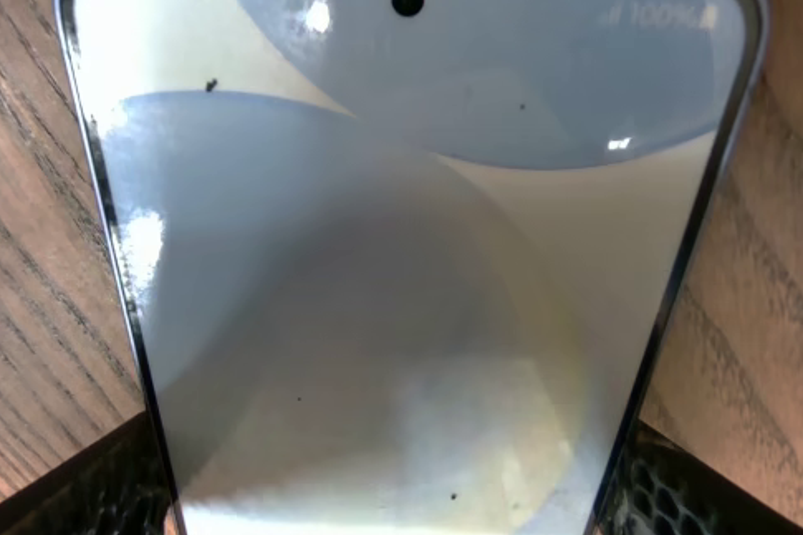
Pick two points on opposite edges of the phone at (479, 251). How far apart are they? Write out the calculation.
Physical size: about 7.6 cm
Endpoints: (111, 251), (691, 251)
Size in pixels = 691 - 111 = 580 px
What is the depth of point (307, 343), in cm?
7.7
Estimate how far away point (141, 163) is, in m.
0.066
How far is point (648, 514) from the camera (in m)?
0.080
